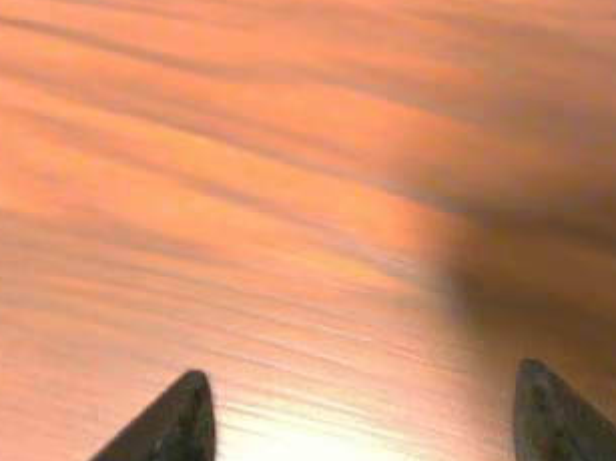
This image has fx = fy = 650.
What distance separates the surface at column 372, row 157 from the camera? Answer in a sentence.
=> The estimated depth of the surface at column 372, row 157 from the camera is 17.0 centimetres.
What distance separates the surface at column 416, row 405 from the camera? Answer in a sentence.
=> The estimated depth of the surface at column 416, row 405 from the camera is 15.7 centimetres.
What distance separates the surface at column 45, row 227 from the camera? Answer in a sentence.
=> The estimated depth of the surface at column 45, row 227 from the camera is 19.6 centimetres.
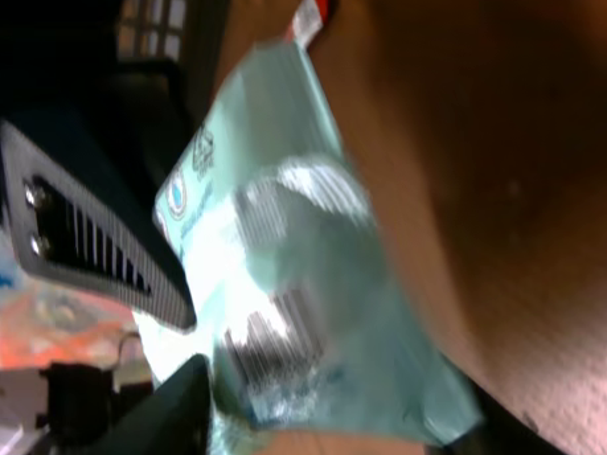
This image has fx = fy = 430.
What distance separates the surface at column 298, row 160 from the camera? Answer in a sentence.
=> The estimated depth of the surface at column 298, row 160 from the camera is 8.3 centimetres.
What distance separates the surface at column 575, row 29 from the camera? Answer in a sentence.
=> The estimated depth of the surface at column 575, row 29 from the camera is 13.7 centimetres.
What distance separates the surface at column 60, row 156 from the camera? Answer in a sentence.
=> The estimated depth of the surface at column 60, row 156 from the camera is 12.1 centimetres.
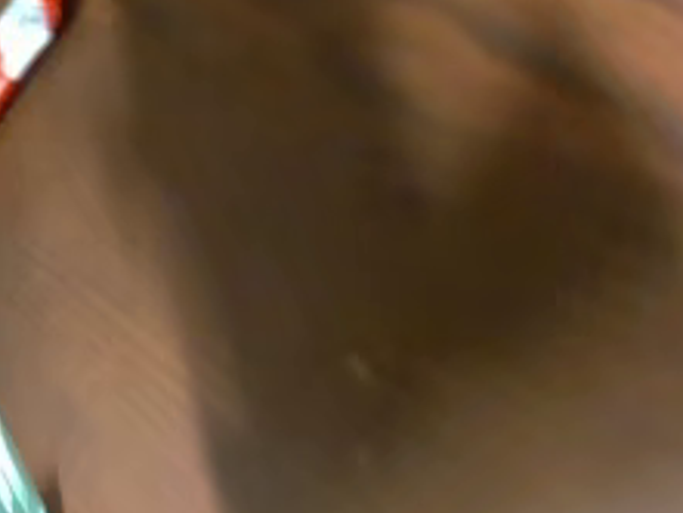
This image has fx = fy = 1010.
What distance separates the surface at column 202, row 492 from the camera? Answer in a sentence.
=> The estimated depth of the surface at column 202, row 492 from the camera is 23.8 centimetres.
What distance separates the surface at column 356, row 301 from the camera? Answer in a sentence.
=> The estimated depth of the surface at column 356, row 301 from the camera is 21.1 centimetres.
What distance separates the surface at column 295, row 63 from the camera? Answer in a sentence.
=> The estimated depth of the surface at column 295, row 63 from the camera is 23.5 centimetres.
